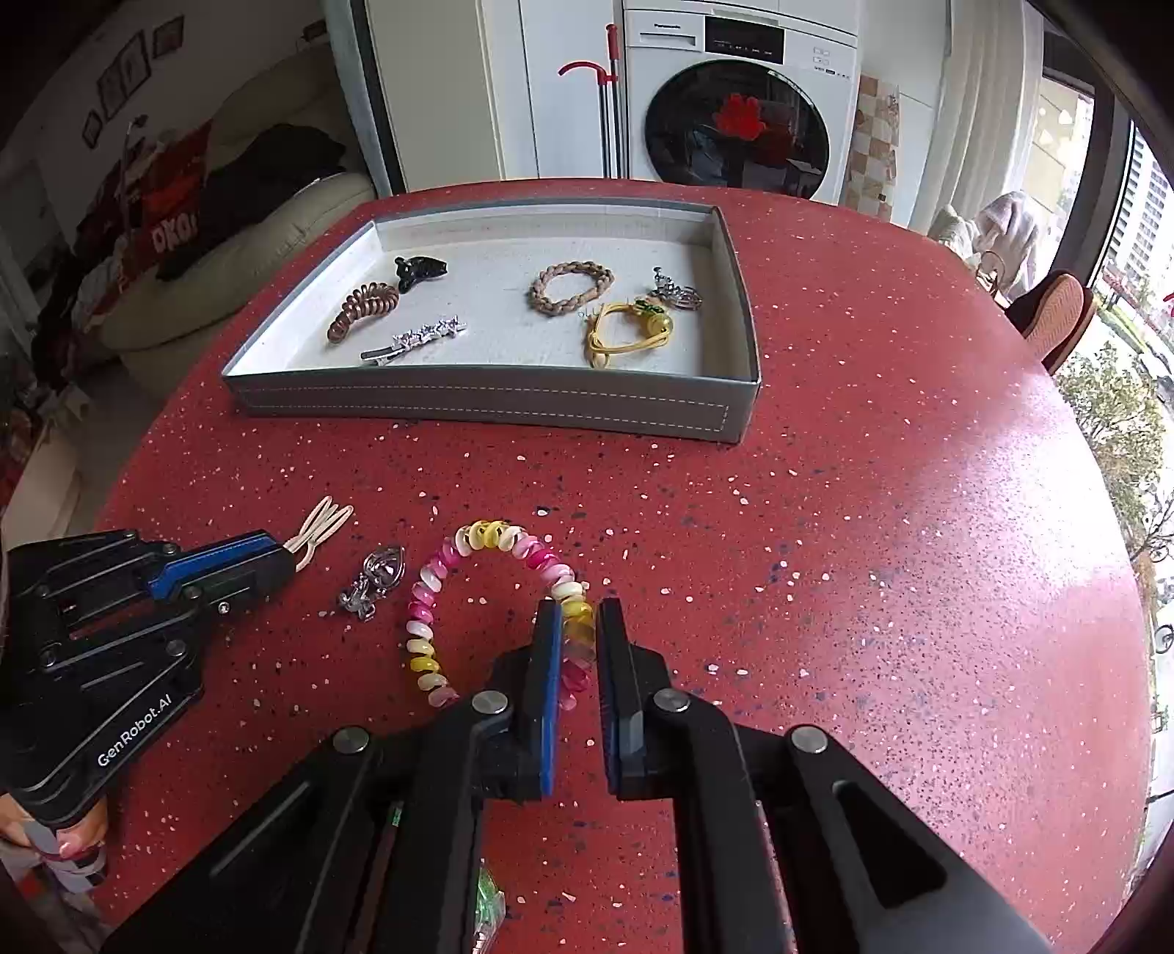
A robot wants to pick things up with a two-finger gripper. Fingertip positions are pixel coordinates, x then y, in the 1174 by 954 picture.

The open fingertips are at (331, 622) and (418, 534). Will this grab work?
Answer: Yes

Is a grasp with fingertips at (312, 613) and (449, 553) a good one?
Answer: No

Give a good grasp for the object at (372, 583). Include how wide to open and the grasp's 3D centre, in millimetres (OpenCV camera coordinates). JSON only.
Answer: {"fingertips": [[321, 658], [440, 511]], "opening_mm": 78, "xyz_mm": [-76, 32, 163]}

